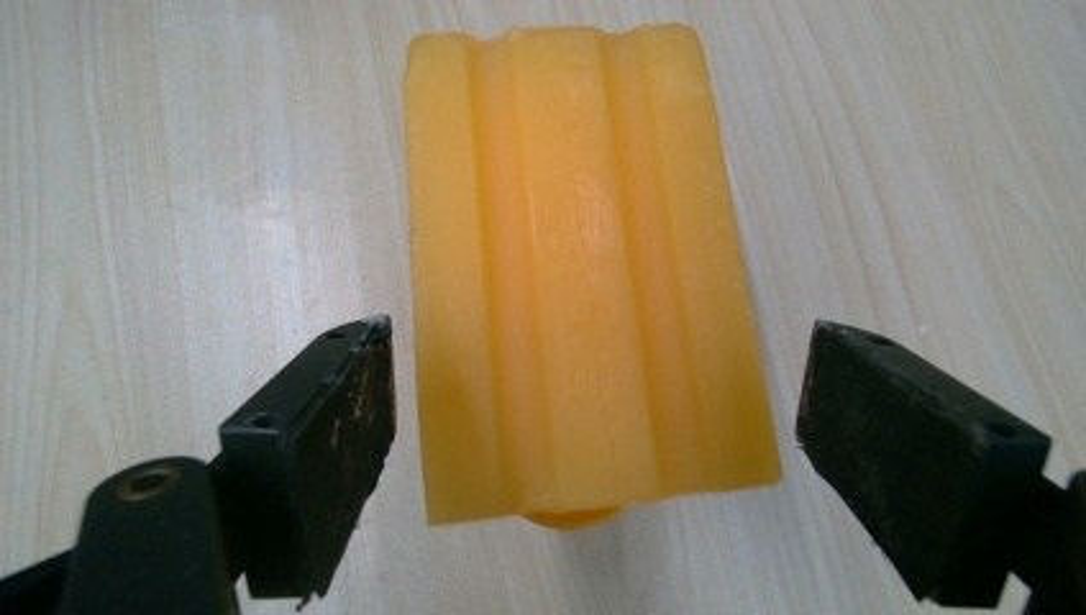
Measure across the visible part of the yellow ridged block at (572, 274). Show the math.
Physical size ≈ 6.9 cm
Endpoints: (414, 287), (741, 261)
Apparent size = sqrt((741 - 414)^2 + (287 - 261)^2) = 328 px
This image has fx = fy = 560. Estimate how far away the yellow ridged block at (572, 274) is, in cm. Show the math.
Distance from the camera = focal length * physical size / apparent size = 560 * 6.9 / 328 = 11.8 cm
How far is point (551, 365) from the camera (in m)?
0.112
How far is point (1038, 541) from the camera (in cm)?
6.2
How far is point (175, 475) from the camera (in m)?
0.062
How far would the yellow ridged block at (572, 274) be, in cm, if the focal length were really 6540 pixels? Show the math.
Distance from the camera = focal length * physical size / apparent size = 6540 * 6.9 / 328 = 137.6 cm
